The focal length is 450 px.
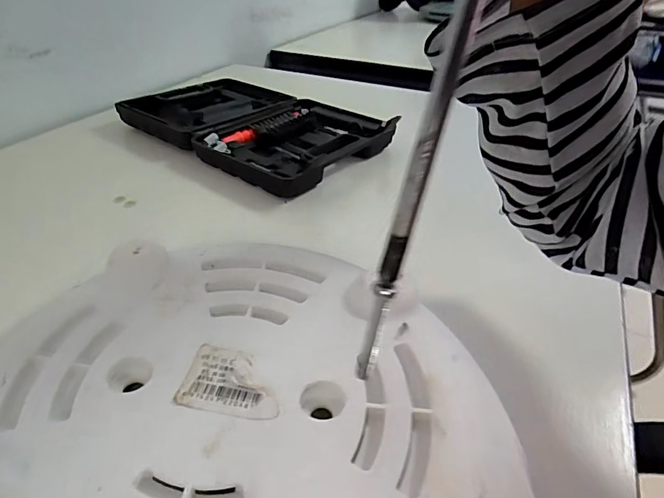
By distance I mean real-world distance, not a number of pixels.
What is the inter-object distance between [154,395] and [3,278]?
48.1 centimetres

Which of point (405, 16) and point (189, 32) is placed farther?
point (405, 16)

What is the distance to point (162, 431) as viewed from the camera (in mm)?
129

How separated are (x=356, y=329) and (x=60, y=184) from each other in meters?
0.471

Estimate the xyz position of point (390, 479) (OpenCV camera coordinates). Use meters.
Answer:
(0.016, 0.062, 0.123)

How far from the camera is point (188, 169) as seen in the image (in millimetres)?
537

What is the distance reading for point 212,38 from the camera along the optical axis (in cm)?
113.1

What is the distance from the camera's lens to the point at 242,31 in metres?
1.107

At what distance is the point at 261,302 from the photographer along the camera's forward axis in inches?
6.98

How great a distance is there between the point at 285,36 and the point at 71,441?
123.6 cm

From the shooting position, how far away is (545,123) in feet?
0.780

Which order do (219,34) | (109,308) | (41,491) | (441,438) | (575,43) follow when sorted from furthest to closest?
(219,34) → (575,43) → (109,308) → (441,438) → (41,491)

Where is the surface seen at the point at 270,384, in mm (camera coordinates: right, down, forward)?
(-20, 44, 145)

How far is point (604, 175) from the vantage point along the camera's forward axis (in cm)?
26.3

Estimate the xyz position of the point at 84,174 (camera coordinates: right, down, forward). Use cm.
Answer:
(-28.9, -8.6, 50.8)

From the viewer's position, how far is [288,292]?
0.182 meters

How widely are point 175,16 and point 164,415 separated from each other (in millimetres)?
1143

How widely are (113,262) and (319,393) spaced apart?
0.100 m

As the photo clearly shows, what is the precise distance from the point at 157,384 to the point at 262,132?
1.562 ft

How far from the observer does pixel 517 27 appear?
0.208 meters

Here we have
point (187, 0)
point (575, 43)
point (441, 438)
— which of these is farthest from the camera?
point (187, 0)

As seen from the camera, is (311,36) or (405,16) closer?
(311,36)

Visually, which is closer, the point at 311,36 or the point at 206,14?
the point at 206,14
